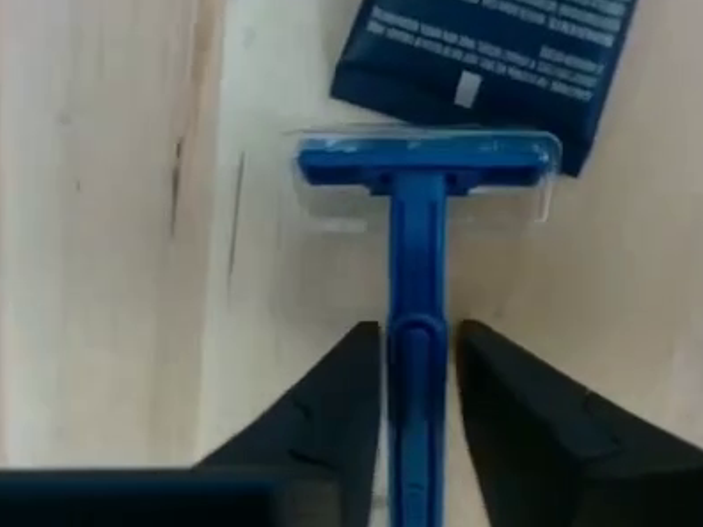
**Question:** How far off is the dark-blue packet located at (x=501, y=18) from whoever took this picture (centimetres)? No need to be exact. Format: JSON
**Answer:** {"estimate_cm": 9}

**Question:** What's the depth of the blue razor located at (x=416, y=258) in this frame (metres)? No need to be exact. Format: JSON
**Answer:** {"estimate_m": 0.09}

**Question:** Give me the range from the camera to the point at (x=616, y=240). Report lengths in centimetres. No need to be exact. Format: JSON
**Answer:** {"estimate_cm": 10}

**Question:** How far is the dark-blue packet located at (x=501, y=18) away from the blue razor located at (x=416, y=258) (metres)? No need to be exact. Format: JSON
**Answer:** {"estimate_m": 0.04}

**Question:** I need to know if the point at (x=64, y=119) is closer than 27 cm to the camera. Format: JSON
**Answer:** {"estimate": true}

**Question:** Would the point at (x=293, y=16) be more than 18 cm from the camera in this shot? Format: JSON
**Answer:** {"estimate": false}

